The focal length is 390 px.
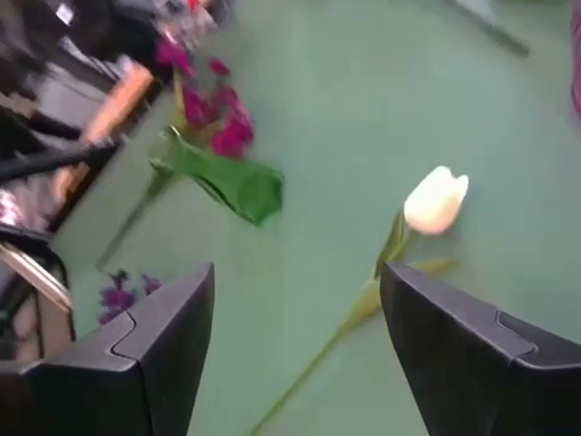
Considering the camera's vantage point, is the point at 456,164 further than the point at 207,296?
Yes

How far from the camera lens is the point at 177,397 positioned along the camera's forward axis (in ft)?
0.243

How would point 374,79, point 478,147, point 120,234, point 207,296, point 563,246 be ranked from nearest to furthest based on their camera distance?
point 207,296 → point 563,246 → point 478,147 → point 374,79 → point 120,234

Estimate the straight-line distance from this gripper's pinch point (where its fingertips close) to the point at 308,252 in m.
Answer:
0.245

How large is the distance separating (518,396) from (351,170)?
0.982ft

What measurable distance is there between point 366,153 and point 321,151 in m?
0.047

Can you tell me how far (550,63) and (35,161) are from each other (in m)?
0.595

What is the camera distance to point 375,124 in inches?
13.63

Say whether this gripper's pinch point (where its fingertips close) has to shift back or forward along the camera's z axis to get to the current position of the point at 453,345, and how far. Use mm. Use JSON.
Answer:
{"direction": "back", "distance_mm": 36}

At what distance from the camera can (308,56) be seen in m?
0.416

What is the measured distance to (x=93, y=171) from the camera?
0.623 meters

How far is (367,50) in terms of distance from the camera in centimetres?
37.2

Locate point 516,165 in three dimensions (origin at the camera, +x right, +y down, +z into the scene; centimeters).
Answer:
(15.3, -3.6, 27.4)

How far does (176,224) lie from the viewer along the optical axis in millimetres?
472

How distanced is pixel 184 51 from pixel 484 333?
54.5 cm

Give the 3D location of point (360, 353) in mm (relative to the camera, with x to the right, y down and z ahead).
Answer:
(53, 103, 303)

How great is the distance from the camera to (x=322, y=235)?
1.147ft

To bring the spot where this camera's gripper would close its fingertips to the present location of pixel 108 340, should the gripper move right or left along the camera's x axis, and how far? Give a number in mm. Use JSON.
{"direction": "left", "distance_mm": 34}

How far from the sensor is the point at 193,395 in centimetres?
8.5

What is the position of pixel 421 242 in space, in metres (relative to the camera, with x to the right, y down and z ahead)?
(0.097, 0.018, 0.297)

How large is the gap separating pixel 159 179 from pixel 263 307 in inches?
9.85

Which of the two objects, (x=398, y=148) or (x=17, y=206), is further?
(x=17, y=206)

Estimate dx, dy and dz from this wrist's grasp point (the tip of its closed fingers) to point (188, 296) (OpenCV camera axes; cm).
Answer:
(-2.6, -0.1, -2.9)

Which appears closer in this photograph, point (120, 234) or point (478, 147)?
point (478, 147)

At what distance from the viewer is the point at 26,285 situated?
0.689 metres

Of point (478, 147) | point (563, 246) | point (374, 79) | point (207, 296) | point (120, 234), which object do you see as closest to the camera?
point (207, 296)

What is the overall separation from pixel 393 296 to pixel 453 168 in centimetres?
22.9
